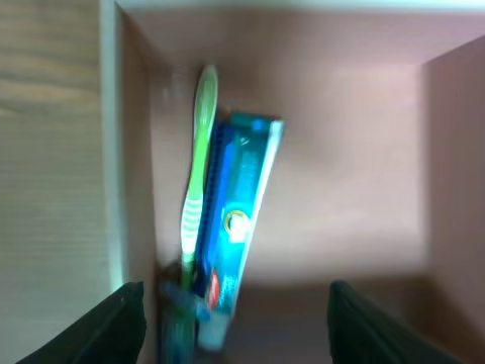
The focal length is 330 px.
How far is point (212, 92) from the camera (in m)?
0.200
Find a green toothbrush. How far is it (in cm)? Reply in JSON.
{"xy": [207, 86], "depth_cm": 20.0}
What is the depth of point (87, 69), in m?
0.201
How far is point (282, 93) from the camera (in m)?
0.209
